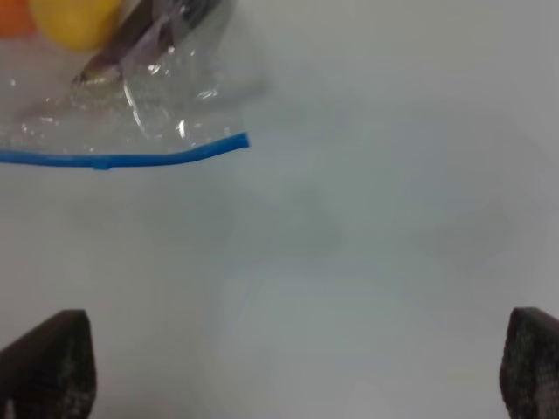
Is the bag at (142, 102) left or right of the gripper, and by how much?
4.5 inches to the left

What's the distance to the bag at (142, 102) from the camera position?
about 17.0 inches

